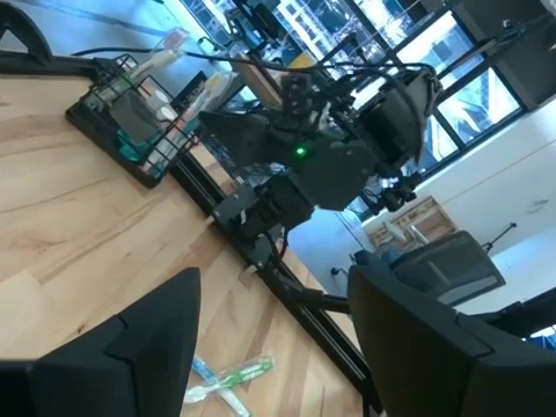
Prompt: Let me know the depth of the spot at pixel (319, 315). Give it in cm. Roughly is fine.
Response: 69 cm

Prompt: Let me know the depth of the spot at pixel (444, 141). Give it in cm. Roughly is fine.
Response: 444 cm

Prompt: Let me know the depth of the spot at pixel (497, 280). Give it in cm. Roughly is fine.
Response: 263 cm

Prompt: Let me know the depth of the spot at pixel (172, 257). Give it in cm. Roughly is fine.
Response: 49 cm

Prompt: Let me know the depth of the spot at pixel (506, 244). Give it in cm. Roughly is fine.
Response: 423 cm

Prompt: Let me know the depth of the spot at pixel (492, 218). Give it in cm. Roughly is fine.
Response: 429 cm

